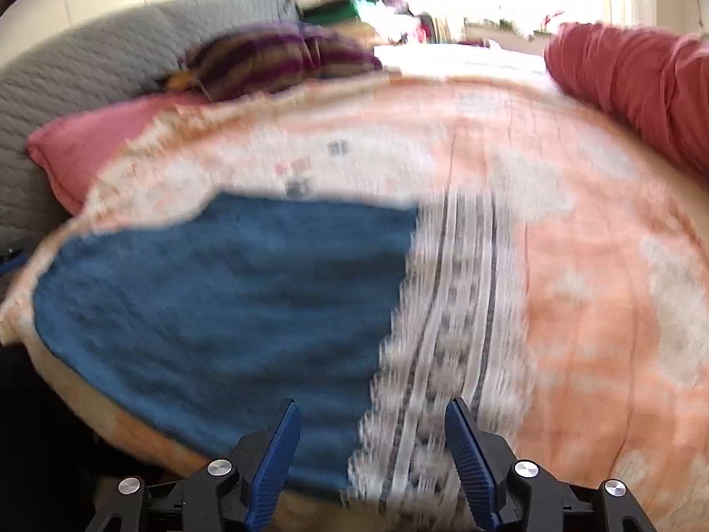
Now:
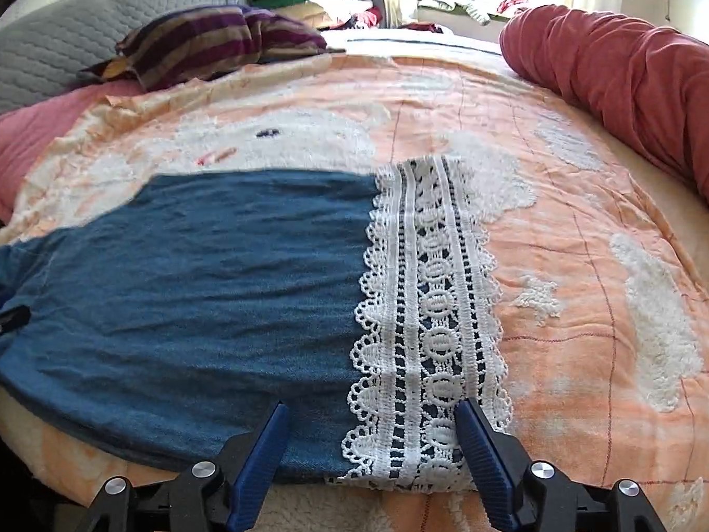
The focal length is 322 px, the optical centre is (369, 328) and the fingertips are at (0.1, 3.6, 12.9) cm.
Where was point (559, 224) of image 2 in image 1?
[593, 227]
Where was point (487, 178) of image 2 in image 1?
[532, 187]
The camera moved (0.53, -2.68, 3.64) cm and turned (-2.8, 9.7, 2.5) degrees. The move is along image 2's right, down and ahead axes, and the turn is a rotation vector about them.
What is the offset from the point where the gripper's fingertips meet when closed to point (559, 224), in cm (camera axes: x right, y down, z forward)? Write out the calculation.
Same point in image 1: (593, 227)
Lens distortion: too large to triangulate
Depth by eye ≈ 20.5 cm
Right of the camera ≈ 14.5 cm
Down from the camera ≈ -7.9 cm
Offset = (right, down, depth) − fingertips = (14.5, -7.9, 20.5) − (0.1, 3.6, 12.9) = (14.4, -11.5, 7.6) cm
If I closed now, would that point be between the fingertips? no
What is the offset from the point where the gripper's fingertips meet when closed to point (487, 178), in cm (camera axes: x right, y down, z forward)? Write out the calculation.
Same point in image 1: (532, 187)
Lens distortion: too large to triangulate
Depth by eye ≈ 24.3 cm
Right of the camera ≈ 10.2 cm
Down from the camera ≈ -13.0 cm
Offset = (right, down, depth) − fingertips = (10.2, -13.0, 24.3) − (0.1, 3.6, 12.9) = (10.1, -16.6, 11.4) cm
If I closed now, would that point be between the fingertips? no
